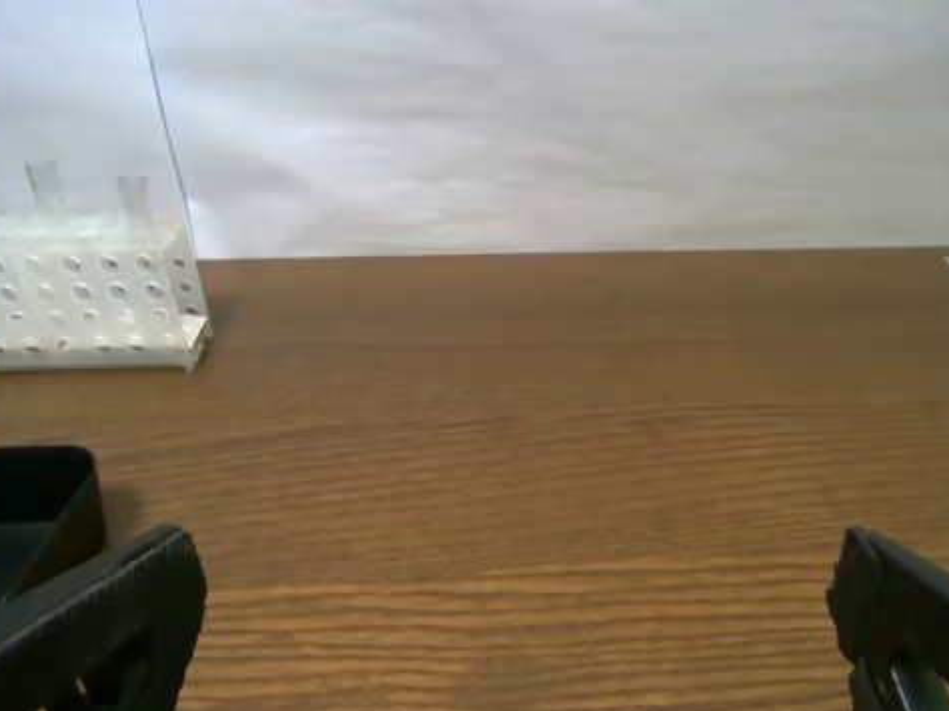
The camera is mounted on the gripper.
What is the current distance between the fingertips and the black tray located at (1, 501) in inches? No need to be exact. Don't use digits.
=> thirteen inches
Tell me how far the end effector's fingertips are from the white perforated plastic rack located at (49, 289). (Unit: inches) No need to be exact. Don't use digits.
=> seventeen inches
